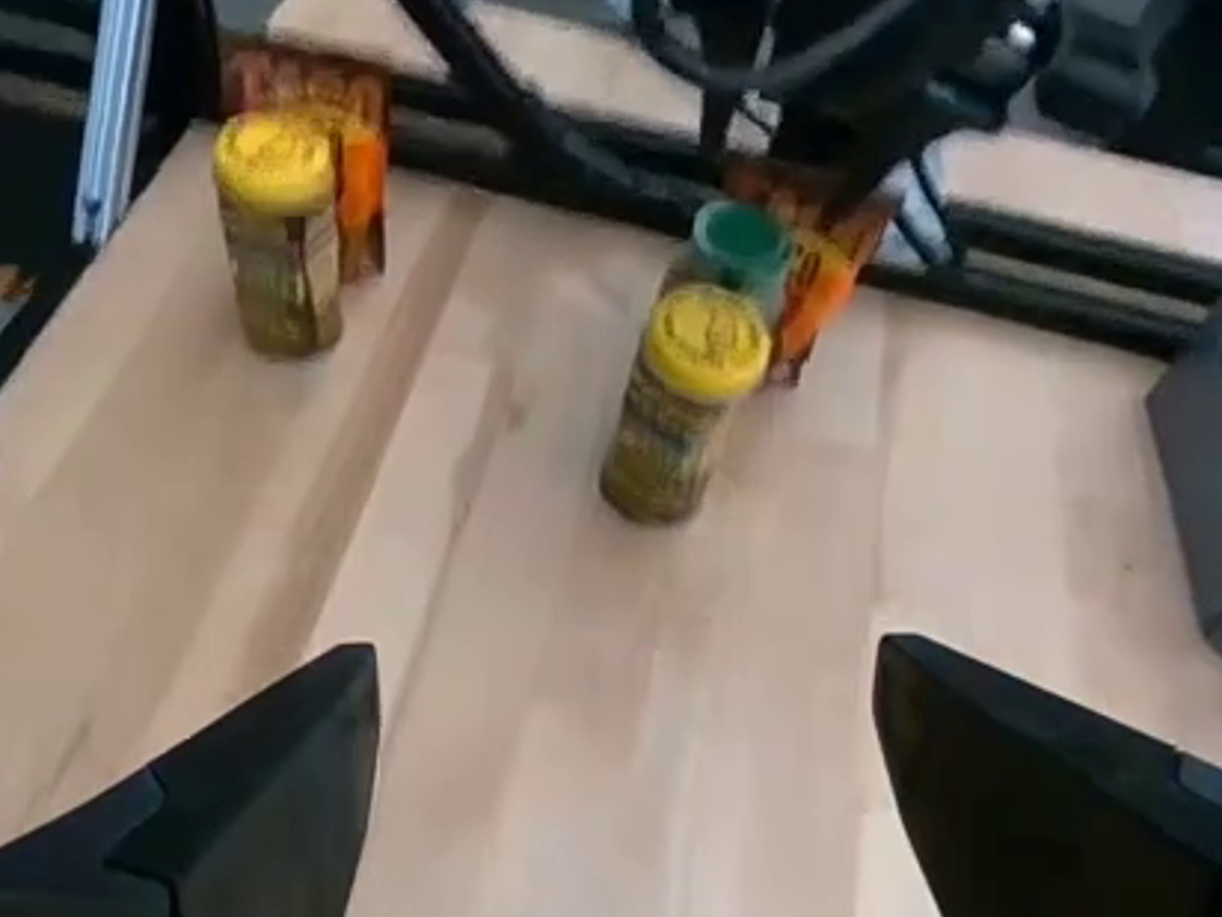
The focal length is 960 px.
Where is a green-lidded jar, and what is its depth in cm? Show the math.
Position in the image: (737, 256)
Edges: (690, 242), (785, 276)
Apparent span = sqrt((785 - 690)^2 + (276 - 242)^2) = 101 px
Actual span ≈ 4.2 cm
Depth = focal length * actual span / apparent span = 960 * 4.2 / 101 = 39.9 cm
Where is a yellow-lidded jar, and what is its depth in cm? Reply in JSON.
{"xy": [274, 167], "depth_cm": 39.4}
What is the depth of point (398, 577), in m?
0.42
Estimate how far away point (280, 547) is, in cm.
42.1
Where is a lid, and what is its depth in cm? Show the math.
Position in the image: (710, 345)
Edges: (648, 331), (770, 355)
Apparent span = sqrt((770 - 648)^2 + (355 - 331)^2) = 124 px
Actual span ≈ 4.8 cm
Depth = focal length * actual span / apparent span = 960 * 4.8 / 124 = 37.2 cm
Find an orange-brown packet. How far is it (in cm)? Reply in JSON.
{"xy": [274, 72], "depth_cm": 42.9}
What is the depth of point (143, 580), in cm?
40.6
